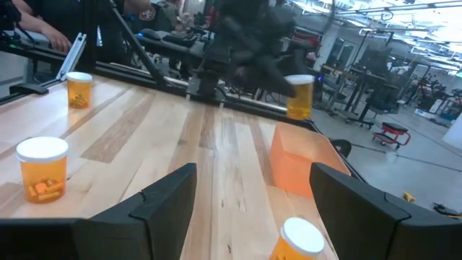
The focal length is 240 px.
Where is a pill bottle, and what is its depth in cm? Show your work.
Pixel: (40, 151)
Edges: (42, 136), (42, 203)
Apparent span = 203 - 136 = 67 px
Real span: about 7.7 cm
Depth = focal length * real span / apparent span = 240 * 7.7 / 67 = 27.6 cm
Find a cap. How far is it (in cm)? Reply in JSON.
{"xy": [79, 76], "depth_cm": 47.3}
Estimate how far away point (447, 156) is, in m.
4.402
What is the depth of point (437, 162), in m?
4.080
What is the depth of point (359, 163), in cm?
349.4
